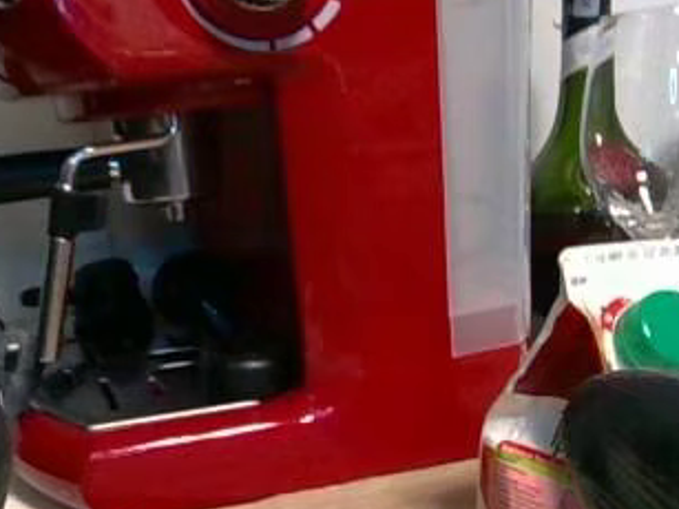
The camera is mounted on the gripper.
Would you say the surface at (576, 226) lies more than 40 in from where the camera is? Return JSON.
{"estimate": false}

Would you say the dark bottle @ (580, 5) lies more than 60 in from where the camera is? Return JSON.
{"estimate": false}

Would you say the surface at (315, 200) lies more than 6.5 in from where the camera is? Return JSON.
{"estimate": true}

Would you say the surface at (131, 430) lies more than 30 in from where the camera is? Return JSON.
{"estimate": false}

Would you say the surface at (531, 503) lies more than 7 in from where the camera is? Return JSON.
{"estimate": true}

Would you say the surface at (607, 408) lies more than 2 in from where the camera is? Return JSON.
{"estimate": true}

